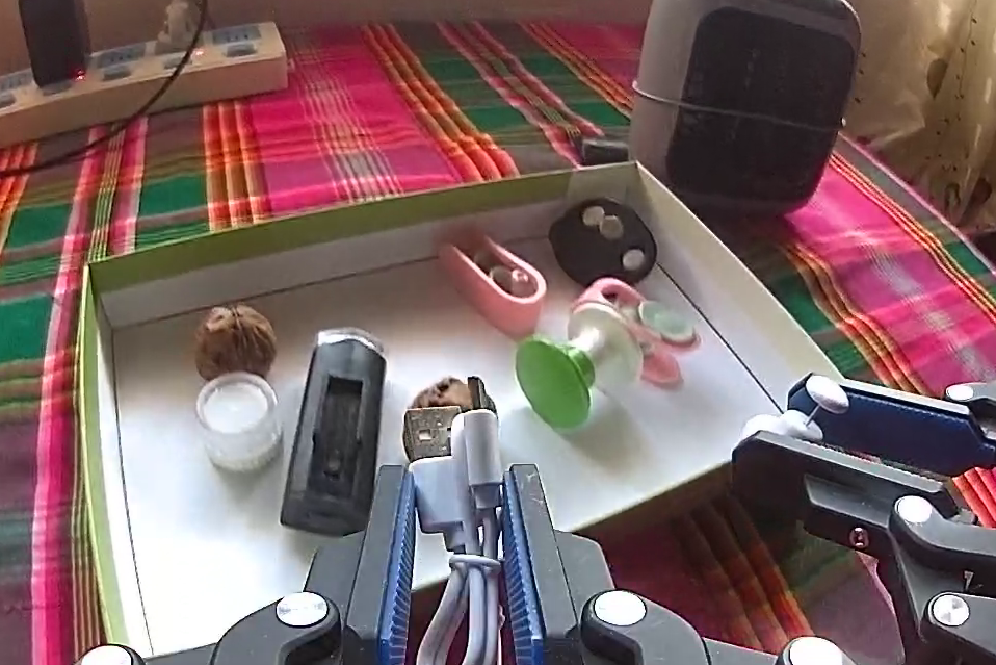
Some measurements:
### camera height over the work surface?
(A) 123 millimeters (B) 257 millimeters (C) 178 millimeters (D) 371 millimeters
C

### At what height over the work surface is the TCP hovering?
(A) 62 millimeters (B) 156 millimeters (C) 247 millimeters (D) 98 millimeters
A

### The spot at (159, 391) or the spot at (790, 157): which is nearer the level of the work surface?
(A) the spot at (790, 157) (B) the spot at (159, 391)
B

